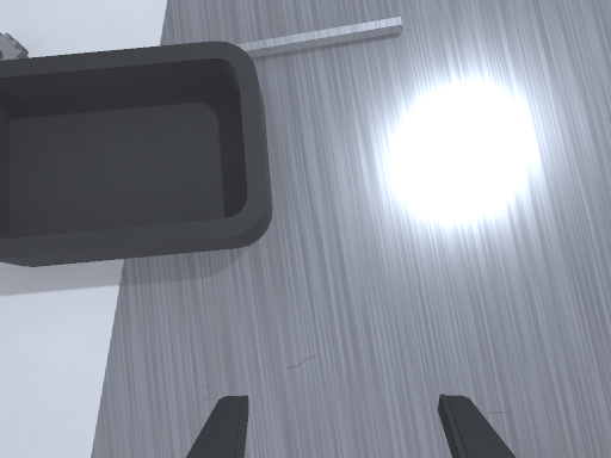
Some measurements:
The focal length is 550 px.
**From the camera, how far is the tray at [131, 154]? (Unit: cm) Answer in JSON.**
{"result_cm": 24.0}

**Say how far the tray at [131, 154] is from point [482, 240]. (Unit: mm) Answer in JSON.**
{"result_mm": 155}

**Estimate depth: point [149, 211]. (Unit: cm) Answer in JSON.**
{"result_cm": 23.5}

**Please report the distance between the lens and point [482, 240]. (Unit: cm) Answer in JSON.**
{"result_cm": 23.5}

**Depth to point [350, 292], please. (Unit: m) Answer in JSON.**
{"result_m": 0.232}

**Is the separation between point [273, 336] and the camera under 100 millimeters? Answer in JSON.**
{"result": false}

